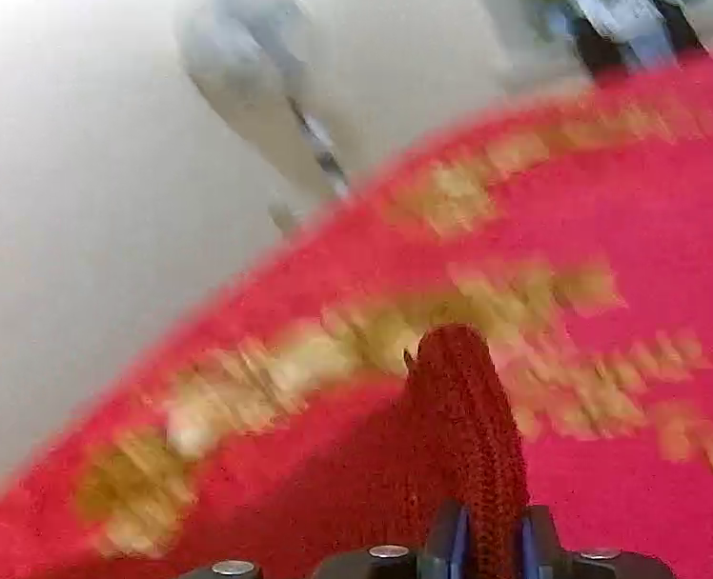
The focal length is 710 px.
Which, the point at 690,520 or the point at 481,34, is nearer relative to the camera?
the point at 690,520

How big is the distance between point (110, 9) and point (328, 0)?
658 millimetres

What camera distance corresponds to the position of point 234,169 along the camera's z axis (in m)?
2.200

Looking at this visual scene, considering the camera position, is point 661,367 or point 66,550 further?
point 66,550

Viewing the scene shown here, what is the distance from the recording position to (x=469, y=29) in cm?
197.7

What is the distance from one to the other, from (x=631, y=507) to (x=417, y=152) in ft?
4.060

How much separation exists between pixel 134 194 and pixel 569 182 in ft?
4.609

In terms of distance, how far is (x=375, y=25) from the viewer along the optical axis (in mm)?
2060

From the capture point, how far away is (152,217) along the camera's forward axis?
76.61 inches

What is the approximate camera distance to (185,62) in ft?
6.810

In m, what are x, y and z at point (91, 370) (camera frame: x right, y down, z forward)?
(-0.683, 0.192, 1.731)

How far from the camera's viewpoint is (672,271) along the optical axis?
49.6 cm

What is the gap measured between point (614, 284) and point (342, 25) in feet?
5.844

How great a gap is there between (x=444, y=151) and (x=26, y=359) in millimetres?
1079

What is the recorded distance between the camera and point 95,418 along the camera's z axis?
805mm

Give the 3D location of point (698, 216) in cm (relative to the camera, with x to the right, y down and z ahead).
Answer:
(29.2, -6.8, 56.8)

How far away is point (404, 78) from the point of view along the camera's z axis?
2.109m

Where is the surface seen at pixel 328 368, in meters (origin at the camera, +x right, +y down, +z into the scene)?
(-0.025, 0.067, 0.619)

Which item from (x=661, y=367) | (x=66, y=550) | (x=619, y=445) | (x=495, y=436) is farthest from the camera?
(x=66, y=550)

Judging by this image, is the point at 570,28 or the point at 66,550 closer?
the point at 66,550

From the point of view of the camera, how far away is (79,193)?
5.820 feet

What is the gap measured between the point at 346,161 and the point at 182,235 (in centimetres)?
58.7

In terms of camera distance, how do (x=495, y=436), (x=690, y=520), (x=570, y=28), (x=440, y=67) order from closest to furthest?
1. (x=495, y=436)
2. (x=690, y=520)
3. (x=570, y=28)
4. (x=440, y=67)
